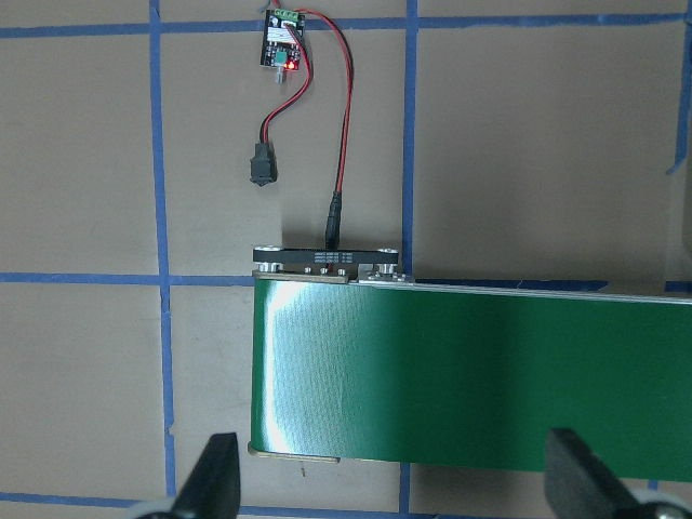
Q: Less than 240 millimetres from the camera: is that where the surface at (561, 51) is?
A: no
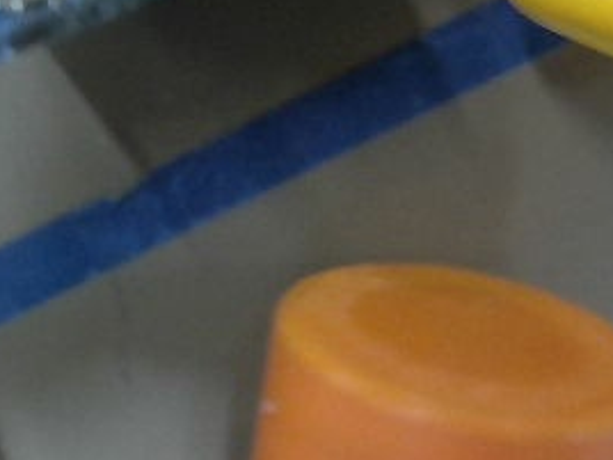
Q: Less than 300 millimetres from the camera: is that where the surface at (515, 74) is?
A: yes
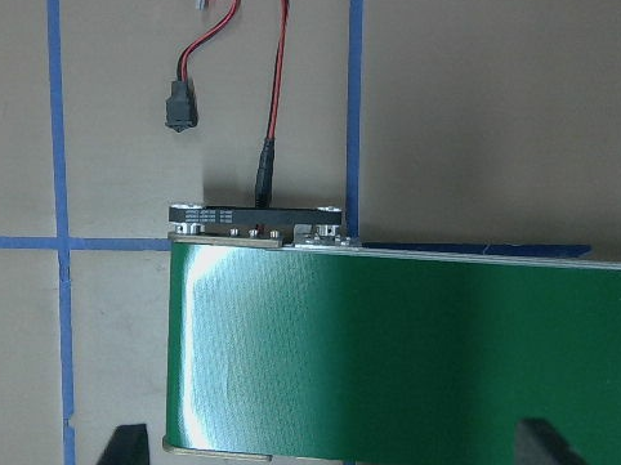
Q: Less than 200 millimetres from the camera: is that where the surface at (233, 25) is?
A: no
